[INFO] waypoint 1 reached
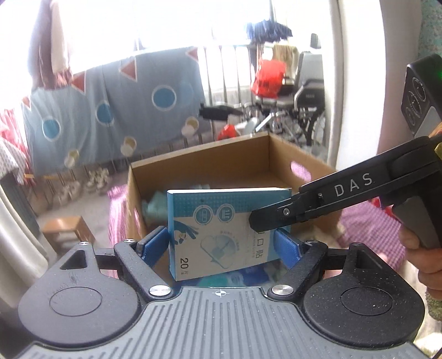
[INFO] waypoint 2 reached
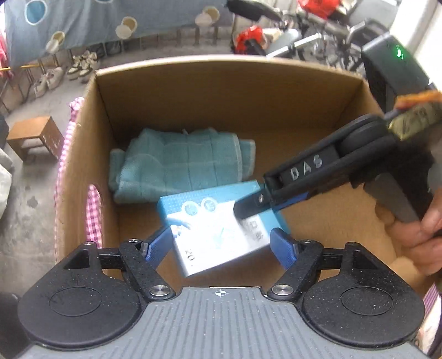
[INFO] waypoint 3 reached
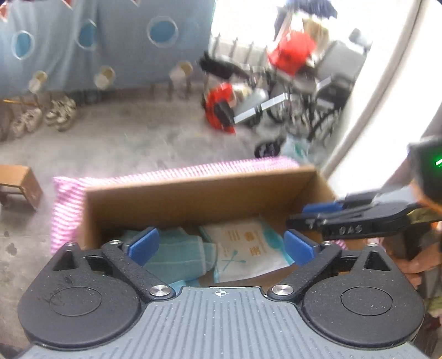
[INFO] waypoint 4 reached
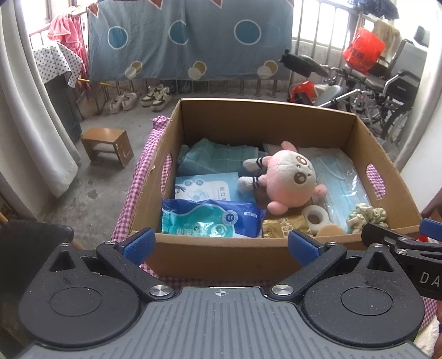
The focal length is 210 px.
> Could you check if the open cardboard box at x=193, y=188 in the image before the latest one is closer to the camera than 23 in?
Yes
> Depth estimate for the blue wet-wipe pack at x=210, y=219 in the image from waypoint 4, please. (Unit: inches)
10.9
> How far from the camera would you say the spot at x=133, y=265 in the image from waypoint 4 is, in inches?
3.0
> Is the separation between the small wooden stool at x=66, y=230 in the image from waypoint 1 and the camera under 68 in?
Yes
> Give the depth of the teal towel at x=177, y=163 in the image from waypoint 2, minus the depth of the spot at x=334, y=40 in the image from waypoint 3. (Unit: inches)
-35.9
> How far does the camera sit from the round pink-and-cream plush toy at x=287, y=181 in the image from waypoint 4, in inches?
11.5
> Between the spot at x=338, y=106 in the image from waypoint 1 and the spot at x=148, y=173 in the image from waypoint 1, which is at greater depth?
spot at x=338, y=106 in the image from waypoint 1
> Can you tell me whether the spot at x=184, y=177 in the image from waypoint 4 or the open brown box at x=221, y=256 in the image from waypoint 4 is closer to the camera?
open brown box at x=221, y=256 in the image from waypoint 4
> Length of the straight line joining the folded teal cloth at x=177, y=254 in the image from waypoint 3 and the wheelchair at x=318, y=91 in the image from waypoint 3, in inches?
42.3
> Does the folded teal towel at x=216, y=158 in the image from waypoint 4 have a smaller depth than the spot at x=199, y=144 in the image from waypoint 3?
Yes
